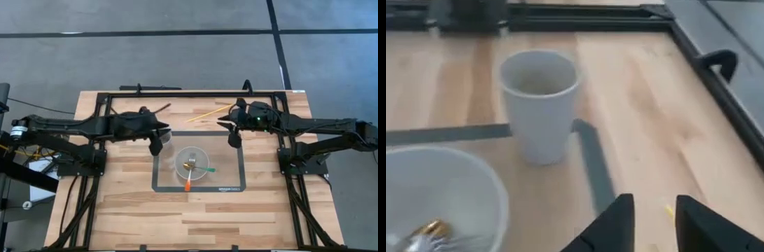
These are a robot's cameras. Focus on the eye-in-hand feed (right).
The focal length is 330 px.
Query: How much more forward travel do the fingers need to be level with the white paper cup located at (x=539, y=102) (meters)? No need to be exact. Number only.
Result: 0.20
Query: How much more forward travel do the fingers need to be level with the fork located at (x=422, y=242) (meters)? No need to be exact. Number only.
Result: 0.14
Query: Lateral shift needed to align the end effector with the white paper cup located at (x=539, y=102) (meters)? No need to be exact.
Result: left: 0.09
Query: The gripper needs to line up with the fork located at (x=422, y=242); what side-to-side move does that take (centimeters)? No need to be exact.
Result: left: 18
